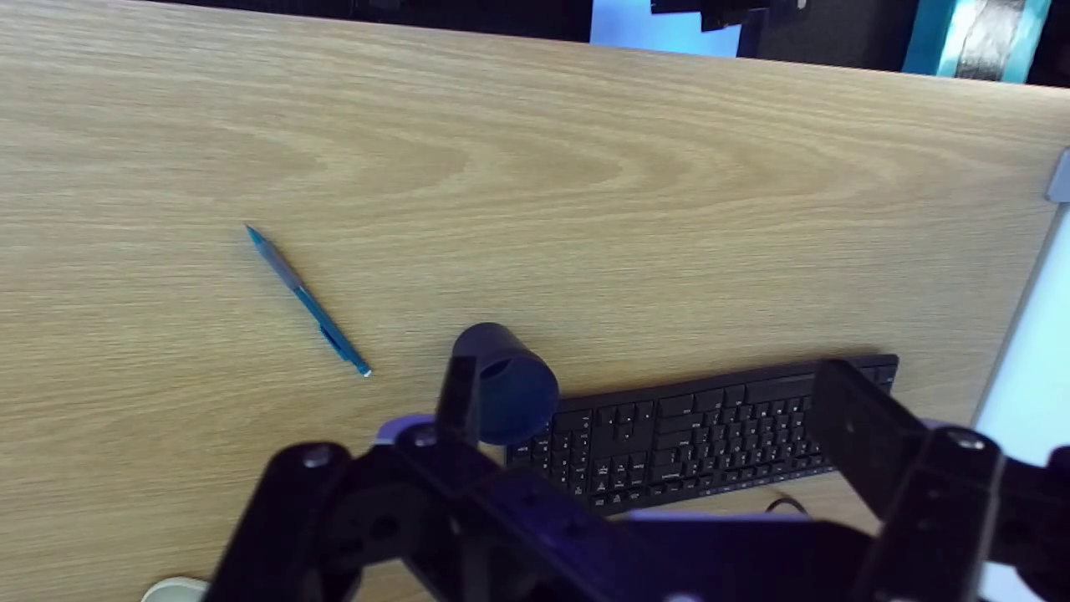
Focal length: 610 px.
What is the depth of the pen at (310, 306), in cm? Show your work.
Actual size ≈ 14.4 cm
Endpoints: (246, 224), (366, 377)
Size in pixels = √((366 - 246)² + (377 - 224)²) = 194 px
Depth = focal length × actual size / size in pixels = 610 × 14.4 / 194 = 45.3 cm
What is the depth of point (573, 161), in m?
0.472
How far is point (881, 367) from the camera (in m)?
0.640
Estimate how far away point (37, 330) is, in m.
0.412
